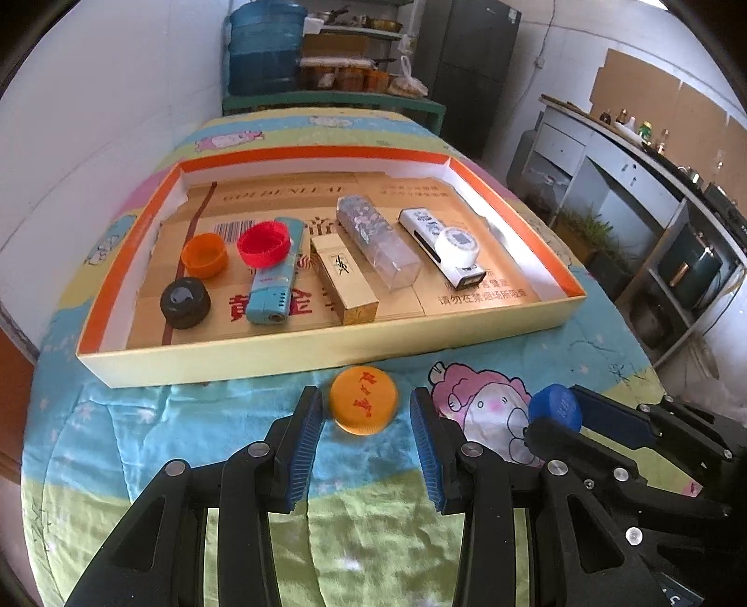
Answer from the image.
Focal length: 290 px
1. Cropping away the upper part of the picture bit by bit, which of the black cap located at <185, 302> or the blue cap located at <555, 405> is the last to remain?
the blue cap
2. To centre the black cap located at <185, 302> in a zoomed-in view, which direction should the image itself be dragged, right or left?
right
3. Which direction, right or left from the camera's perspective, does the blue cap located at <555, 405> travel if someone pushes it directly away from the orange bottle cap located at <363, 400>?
right
